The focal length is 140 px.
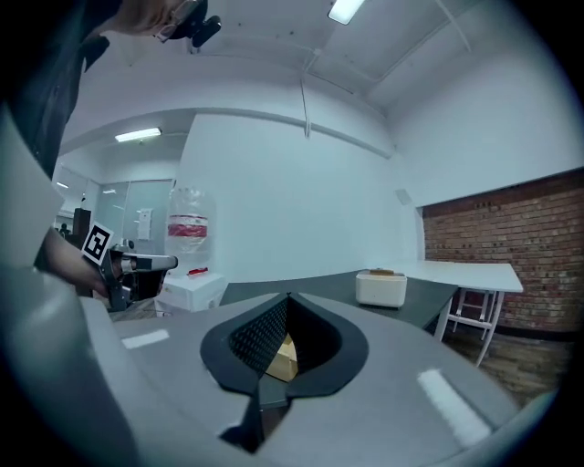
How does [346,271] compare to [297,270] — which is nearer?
[297,270]

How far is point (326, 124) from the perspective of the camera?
3.777ft

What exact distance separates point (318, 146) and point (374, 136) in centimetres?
92.4

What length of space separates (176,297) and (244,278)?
18.02 inches

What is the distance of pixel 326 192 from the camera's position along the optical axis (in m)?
1.129

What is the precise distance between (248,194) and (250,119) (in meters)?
0.721

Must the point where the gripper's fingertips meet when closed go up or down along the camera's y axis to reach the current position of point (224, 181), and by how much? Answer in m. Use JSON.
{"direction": "up", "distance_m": 0.397}

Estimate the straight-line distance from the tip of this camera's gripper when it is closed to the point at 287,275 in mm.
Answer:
910

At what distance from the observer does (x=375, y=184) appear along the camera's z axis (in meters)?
1.343

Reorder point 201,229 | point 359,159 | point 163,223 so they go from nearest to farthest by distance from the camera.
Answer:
point 201,229 < point 359,159 < point 163,223

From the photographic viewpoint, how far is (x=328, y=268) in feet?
3.538

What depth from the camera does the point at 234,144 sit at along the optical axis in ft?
3.041

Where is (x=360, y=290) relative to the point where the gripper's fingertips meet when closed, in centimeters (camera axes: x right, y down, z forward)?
(29.4, 19.7, 40.5)

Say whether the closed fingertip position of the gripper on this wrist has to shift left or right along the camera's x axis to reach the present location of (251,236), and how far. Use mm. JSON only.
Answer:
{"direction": "left", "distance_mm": 270}

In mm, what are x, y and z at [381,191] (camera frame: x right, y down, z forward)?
(1022, -447, 1370)

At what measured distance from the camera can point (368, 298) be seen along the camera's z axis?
0.489 m

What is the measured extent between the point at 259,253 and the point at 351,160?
1.267 metres

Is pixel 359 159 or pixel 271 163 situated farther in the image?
pixel 359 159

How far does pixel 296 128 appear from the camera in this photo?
1.104 m

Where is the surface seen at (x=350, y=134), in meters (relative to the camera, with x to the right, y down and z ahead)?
(0.636, -1.036, 1.242)

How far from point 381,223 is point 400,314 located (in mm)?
1144

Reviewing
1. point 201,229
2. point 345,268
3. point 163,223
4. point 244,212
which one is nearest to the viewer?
point 201,229

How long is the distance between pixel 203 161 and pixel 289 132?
0.769 metres

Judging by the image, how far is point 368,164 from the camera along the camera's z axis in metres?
1.342

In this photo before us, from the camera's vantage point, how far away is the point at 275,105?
1.008 m

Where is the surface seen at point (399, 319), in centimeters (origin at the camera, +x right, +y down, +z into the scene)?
(37.9, 31.5, 36.1)

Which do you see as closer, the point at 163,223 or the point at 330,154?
the point at 330,154
